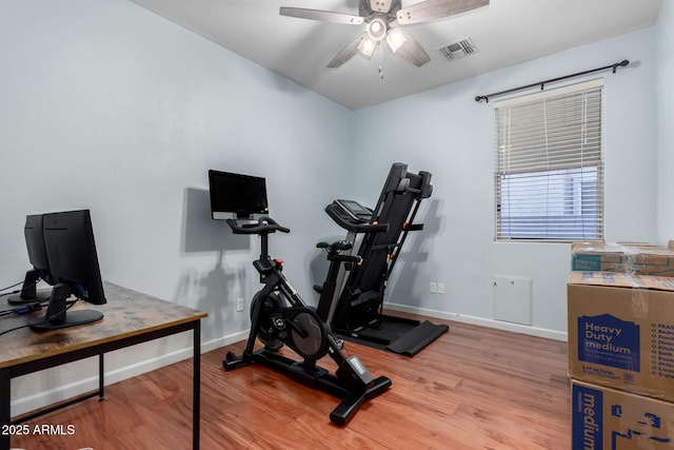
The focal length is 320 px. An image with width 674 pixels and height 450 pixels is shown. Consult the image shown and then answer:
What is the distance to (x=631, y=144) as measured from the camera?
9.20 feet

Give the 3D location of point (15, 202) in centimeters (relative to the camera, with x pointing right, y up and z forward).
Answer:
(-195, 13, 193)

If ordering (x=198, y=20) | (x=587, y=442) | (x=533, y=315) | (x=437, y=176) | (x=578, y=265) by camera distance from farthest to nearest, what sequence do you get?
(x=437, y=176), (x=533, y=315), (x=198, y=20), (x=578, y=265), (x=587, y=442)

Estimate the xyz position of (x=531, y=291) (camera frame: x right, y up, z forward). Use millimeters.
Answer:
(1990, -680, 3264)

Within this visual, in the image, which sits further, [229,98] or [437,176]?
[437,176]

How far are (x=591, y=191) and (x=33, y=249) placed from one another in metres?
4.25

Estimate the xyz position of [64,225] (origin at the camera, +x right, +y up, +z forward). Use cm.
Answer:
(-112, 0, 131)

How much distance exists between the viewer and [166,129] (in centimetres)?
263

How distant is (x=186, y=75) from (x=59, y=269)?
2.04 metres

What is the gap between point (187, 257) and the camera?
2.76 meters

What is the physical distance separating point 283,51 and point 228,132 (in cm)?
96

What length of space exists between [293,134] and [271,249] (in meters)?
1.38

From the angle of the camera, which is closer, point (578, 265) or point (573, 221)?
point (578, 265)

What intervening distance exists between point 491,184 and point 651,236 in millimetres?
1385

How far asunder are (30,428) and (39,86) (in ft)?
6.67

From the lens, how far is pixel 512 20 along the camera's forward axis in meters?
2.64

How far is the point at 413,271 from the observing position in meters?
4.08

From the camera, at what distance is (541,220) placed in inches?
130

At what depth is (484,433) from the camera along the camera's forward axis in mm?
1749

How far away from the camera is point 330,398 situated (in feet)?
6.89

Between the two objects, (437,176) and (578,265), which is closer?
(578,265)

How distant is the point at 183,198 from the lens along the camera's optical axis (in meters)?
2.73

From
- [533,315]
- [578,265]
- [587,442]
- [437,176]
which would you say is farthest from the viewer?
[437,176]
